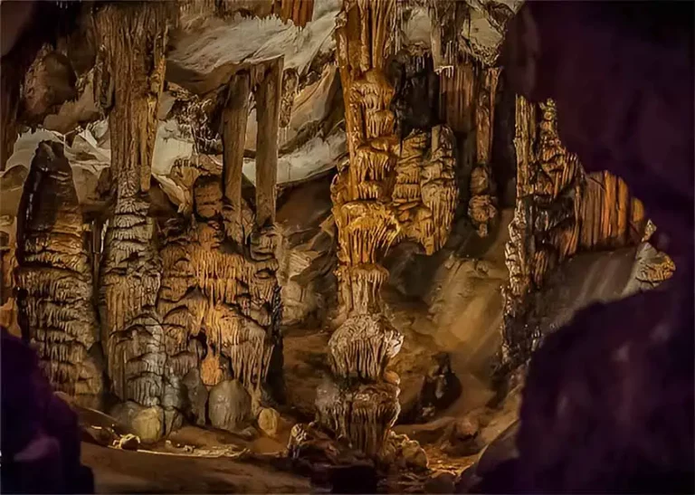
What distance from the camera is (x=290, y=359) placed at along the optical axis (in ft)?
28.9

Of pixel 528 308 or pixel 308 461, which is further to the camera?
pixel 528 308

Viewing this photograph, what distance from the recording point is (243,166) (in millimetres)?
8938

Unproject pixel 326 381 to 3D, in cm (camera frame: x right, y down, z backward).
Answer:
(-13, 83, -602)

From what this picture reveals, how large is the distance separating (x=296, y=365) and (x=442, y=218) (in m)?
1.95

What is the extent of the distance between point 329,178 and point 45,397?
552 cm

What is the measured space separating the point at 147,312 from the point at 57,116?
161 centimetres

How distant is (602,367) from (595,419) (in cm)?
24

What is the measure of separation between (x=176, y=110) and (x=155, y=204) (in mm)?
910

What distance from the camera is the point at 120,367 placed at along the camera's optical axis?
707 centimetres

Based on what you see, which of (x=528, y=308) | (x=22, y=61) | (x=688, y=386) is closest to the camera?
(x=688, y=386)

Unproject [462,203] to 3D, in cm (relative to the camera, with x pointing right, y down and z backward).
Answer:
(110, -42, -931)

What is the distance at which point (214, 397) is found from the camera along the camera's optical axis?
7348 mm

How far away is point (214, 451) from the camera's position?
22.5ft

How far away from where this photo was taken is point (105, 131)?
26.3ft

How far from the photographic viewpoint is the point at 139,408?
702 cm

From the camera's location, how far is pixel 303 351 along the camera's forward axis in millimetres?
8977

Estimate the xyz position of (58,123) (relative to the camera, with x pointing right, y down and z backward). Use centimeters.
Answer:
(-220, -94, -742)

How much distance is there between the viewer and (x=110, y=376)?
705cm

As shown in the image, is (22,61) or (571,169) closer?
(22,61)

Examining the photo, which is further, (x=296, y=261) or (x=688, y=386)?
(x=296, y=261)

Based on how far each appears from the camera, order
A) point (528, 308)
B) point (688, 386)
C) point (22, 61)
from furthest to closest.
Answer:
point (528, 308) → point (22, 61) → point (688, 386)

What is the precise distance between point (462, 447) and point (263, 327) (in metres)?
1.75
